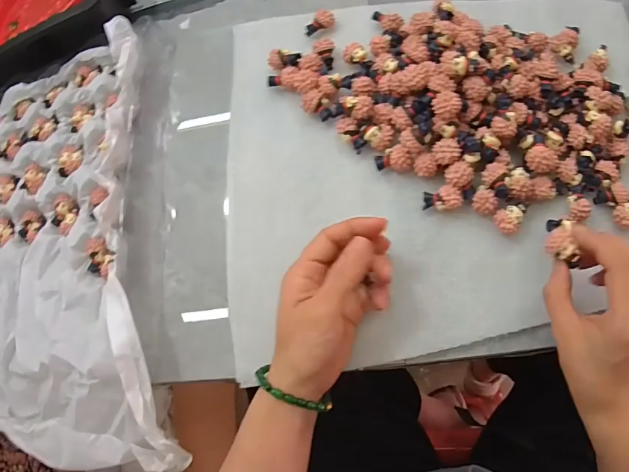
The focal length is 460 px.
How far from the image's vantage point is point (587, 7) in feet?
1.243

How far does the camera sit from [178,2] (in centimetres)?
48.2

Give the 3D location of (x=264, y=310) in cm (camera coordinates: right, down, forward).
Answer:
(-3.9, 5.6, 34.8)

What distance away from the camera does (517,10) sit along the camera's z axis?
39.2 cm

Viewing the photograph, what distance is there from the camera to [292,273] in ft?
1.000

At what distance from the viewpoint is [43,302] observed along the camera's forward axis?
0.338 metres

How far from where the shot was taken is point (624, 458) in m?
0.231

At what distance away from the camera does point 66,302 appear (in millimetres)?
344

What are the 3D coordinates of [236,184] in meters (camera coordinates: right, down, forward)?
(-0.066, -0.044, 0.381)

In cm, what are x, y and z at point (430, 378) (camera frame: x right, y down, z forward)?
(20.9, 25.9, 78.8)

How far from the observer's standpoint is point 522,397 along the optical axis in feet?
1.688

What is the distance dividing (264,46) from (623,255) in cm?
35.1

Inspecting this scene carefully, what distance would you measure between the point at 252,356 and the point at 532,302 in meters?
0.218

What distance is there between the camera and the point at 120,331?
12.50 inches
